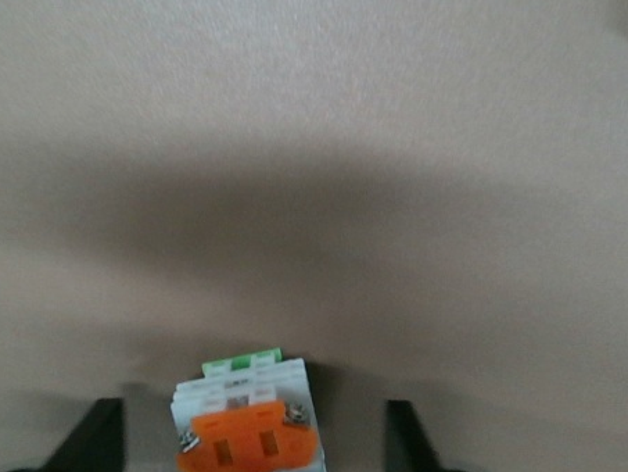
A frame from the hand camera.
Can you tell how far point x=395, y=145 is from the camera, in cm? 14.8 cm
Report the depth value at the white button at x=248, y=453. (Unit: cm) 14.5 cm
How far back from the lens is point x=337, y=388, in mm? 167 mm
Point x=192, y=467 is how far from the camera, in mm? 142 mm
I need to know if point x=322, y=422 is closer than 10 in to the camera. Yes
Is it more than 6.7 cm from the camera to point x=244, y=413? Yes
